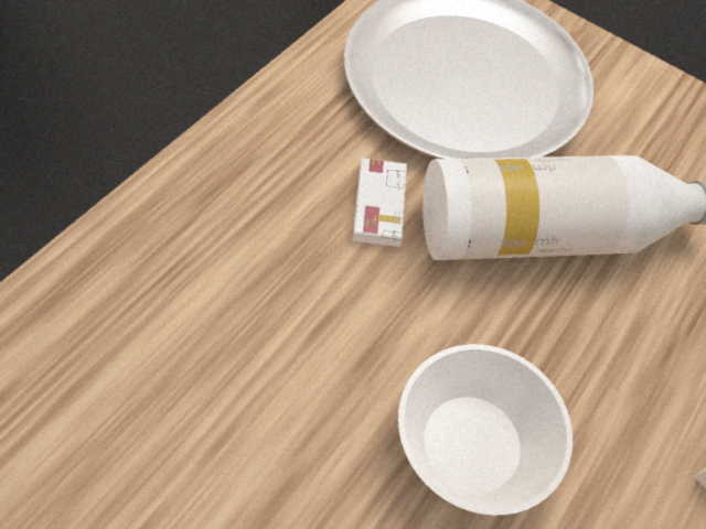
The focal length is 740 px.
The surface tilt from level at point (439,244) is 90°.
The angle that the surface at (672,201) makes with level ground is 41°.
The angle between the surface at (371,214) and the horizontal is 0°.
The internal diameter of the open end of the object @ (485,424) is 0.089 metres.
